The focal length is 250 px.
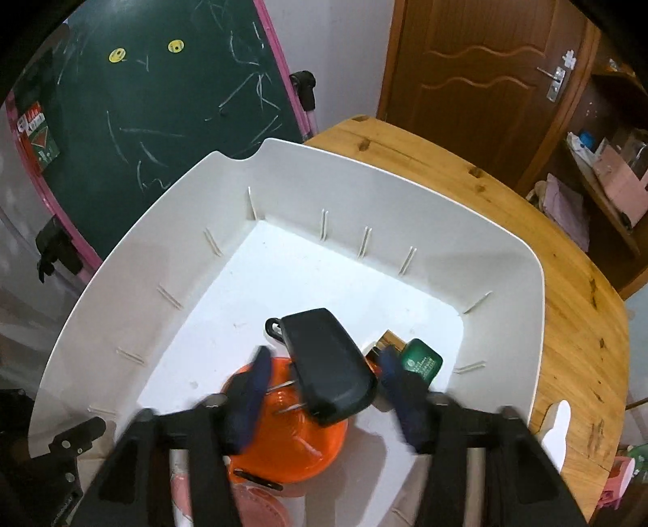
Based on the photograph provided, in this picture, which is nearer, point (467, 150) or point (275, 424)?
point (275, 424)

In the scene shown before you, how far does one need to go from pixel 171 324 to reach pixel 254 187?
0.138 m

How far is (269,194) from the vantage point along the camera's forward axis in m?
0.205

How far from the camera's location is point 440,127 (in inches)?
39.53

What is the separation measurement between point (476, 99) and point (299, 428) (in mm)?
1333

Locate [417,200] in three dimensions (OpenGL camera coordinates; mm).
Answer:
(58, 55, -147)

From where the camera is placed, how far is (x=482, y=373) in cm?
13.6

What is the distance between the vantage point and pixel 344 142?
0.314 meters

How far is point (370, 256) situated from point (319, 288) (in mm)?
52

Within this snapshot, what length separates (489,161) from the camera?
0.949 metres

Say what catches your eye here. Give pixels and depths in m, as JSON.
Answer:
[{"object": "black case", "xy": [328, 361], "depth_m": 0.109}]

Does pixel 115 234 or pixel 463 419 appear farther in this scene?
pixel 115 234

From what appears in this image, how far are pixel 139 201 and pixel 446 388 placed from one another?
46.9 centimetres

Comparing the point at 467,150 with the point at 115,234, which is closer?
the point at 115,234

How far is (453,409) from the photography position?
0.221 feet

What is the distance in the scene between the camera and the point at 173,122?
0.283m

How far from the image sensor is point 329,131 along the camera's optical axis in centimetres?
32.9

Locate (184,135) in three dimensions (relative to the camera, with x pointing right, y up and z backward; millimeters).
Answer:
(-239, 251, -309)
